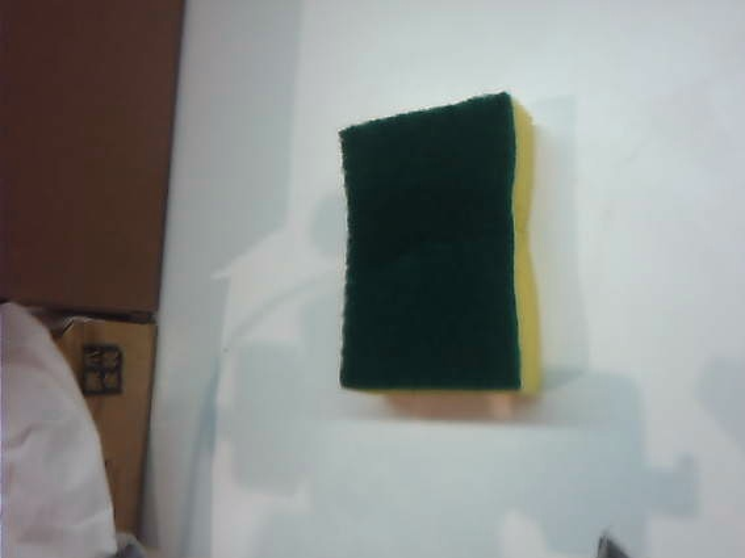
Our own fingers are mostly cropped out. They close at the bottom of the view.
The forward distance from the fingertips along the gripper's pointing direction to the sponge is 12.5 centimetres.
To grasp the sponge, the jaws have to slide right.
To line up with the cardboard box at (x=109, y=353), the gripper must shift left.
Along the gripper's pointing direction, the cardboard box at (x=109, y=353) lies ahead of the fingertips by 16.4 centimetres.
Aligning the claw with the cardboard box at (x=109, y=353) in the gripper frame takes 14.3 centimetres to the left and 8.1 centimetres down.
